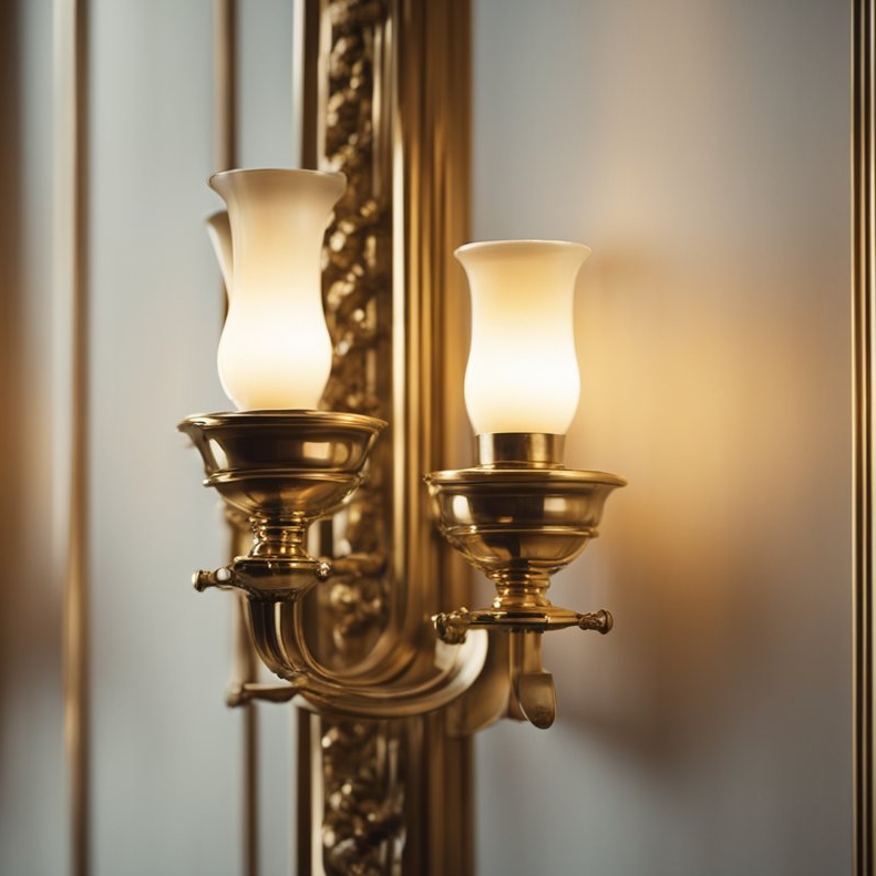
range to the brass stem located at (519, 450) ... 119.1 centimeters
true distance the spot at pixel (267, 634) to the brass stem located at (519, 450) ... 16.7 centimeters
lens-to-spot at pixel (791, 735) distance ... 118.2 centimeters
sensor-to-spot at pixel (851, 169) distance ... 116.1 centimeters
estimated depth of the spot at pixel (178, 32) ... 155.8 centimeters
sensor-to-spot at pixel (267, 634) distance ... 121.1 centimeters
